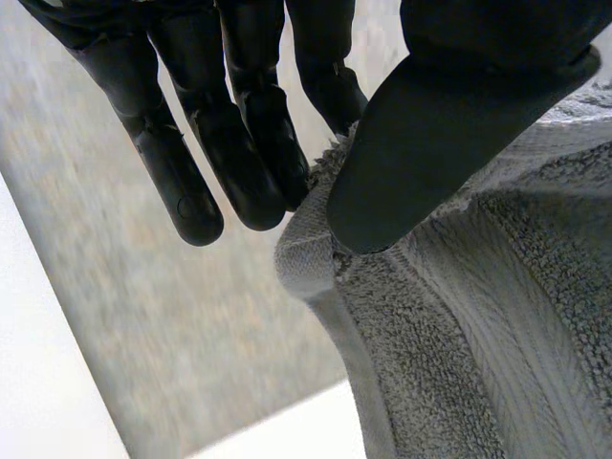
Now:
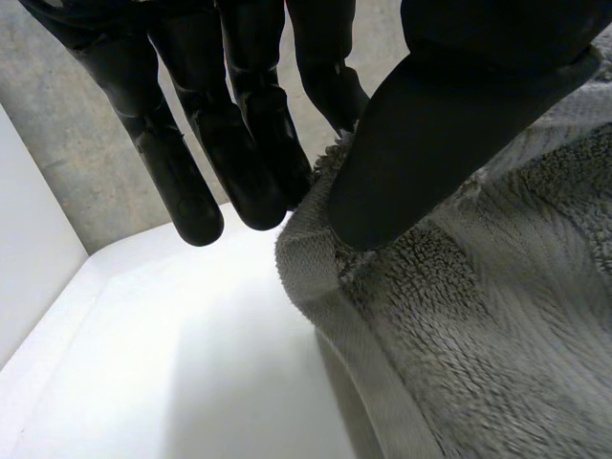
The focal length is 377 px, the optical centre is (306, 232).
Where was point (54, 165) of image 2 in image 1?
[122, 409]
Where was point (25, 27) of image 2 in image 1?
[112, 312]
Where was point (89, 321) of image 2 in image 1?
out of view
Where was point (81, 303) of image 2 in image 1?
out of view
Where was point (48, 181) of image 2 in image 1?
[115, 422]
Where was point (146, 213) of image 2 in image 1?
[192, 440]
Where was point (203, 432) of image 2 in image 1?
out of view
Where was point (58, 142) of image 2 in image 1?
[127, 390]
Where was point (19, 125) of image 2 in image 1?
[99, 382]
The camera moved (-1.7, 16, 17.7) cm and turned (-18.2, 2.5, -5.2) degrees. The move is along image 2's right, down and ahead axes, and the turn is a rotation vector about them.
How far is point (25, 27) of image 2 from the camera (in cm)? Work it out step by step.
Match in image 1: (112, 312)
Lens distortion: small
Without the rotation = (112, 312) rotated by (18.2, -2.5, 5.2) degrees = (91, 173)
Disparity in y = 173 - 27 = 146 px
Pixels from centre = 173 - 232 = -59 px
Depth = (focal length * move down - pixels from centre * move ahead) / disparity = (377 * 16 - (-59) * 17.7) / 146 = (6032 - (-1044.3)) / 146 = 7076.3 / 146 = 48.5 cm
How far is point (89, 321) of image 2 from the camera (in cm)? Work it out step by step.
Match in image 1: out of view, so can't triangulate
Depth: about 35.3 cm
